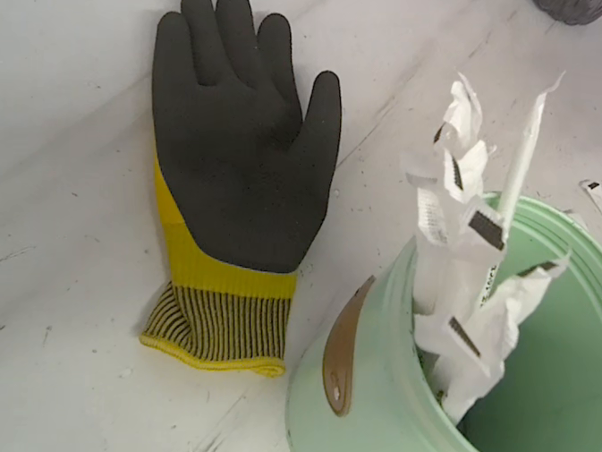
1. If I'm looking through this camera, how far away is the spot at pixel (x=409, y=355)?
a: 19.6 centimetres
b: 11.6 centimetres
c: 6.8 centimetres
a
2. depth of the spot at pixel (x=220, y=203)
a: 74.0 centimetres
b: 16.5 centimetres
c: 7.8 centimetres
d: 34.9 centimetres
d
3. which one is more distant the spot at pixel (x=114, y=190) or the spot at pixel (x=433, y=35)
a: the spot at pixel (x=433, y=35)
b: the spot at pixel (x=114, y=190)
a
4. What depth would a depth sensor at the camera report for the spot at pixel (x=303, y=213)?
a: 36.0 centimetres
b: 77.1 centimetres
a
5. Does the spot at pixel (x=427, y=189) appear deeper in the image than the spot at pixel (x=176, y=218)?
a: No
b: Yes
a
